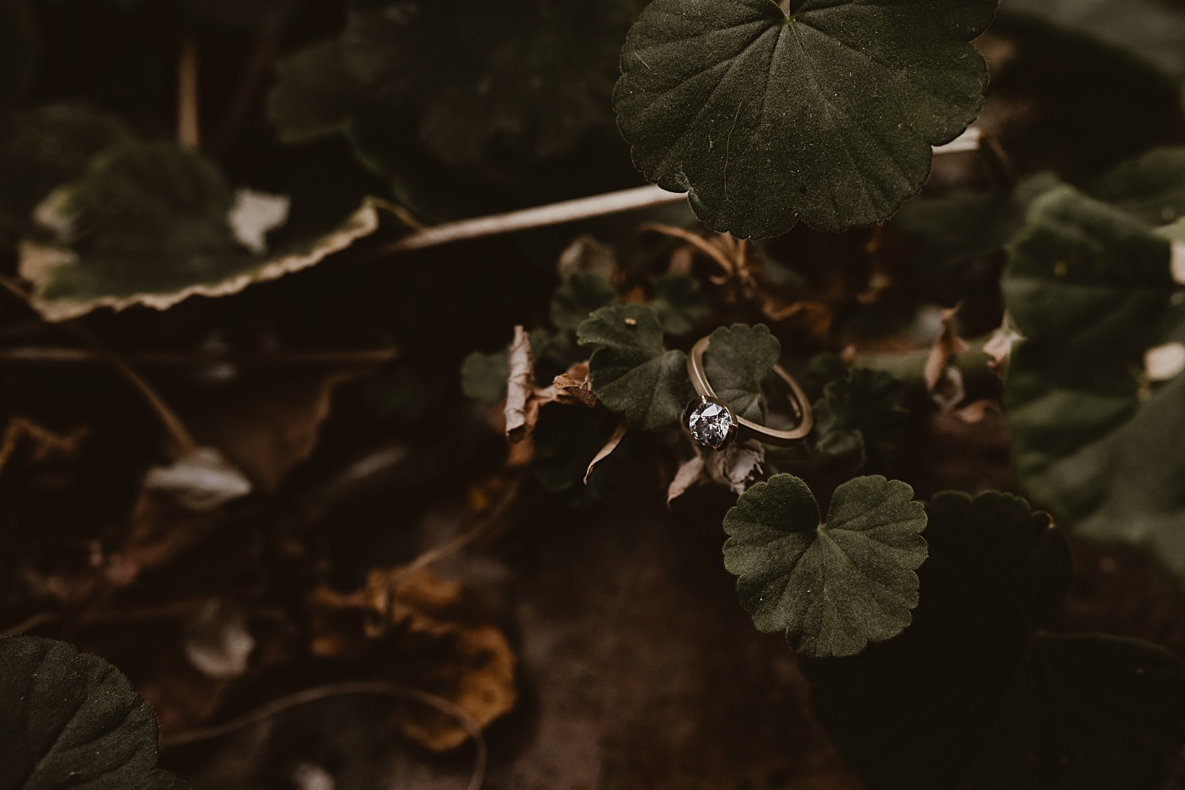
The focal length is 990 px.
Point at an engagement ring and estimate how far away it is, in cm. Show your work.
Position in the image: (725, 422)
Edges: (692, 400), (810, 430)
Size in pixels = sqrt((810 - 692)**2 + (430 - 400)**2) = 122 px
Actual size ~ 1.7 cm
Distance from the camera = focal length * actual size / size in pixels = 990 * 1.7 / 122 = 13.8 cm
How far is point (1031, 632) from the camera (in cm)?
15.1
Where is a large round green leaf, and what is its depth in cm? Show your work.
Position in the image: (826, 563)
Edges: (724, 551), (916, 575)
Size in pixels = sqrt((916 - 724)**2 + (575 - 551)**2) = 193 px
Actual size ~ 2.5 cm
Distance from the camera = focal length * actual size / size in pixels = 990 * 2.5 / 193 = 12.8 cm
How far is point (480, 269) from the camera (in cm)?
18.7
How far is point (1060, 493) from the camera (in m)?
0.123
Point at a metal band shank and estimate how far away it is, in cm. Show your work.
Position in the image: (744, 423)
Edges: (687, 361), (808, 432)
Size in pixels = sqrt((808 - 687)**2 + (432 - 361)**2) = 140 px
Actual size ~ 2.0 cm
Distance from the camera = focal length * actual size / size in pixels = 990 * 2.0 / 140 = 14.1 cm
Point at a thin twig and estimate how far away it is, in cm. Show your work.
Position in the image: (582, 207)
Edges: (383, 250), (975, 141)
Size in pixels = sqrt((975 - 383)**2 + (250 - 141)**2) = 602 px
Actual size ~ 10.4 cm
Distance from the camera = focal length * actual size / size in pixels = 990 * 10.4 / 602 = 17.1 cm
